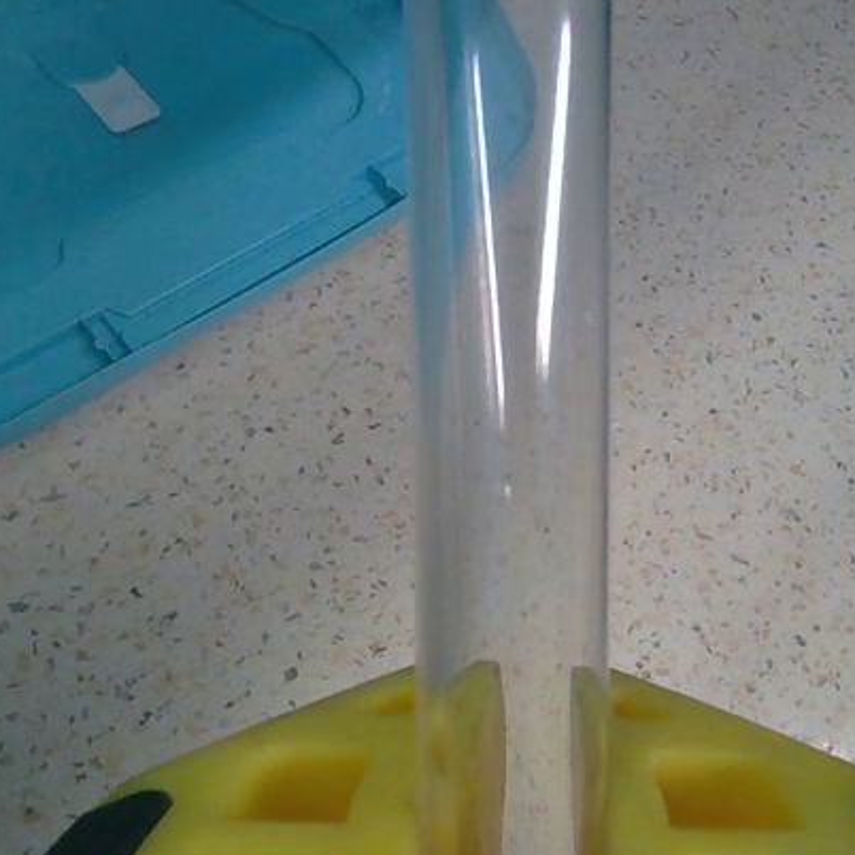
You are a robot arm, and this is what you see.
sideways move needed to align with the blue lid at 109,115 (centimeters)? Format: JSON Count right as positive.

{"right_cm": -14}

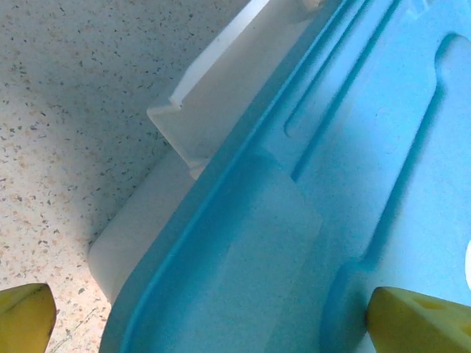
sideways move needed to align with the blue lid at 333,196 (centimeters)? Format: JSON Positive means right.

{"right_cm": 3}

